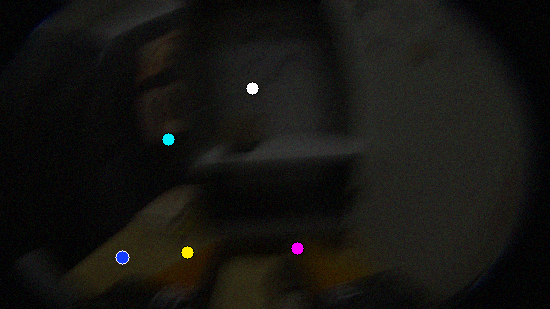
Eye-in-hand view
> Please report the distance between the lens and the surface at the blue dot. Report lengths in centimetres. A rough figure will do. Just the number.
34
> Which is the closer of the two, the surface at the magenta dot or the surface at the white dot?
surface at the magenta dot
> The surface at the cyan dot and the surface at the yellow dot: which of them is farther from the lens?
surface at the cyan dot
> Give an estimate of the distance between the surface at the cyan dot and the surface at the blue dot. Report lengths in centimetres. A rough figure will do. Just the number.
61
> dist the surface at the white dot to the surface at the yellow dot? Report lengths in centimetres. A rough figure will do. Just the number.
61
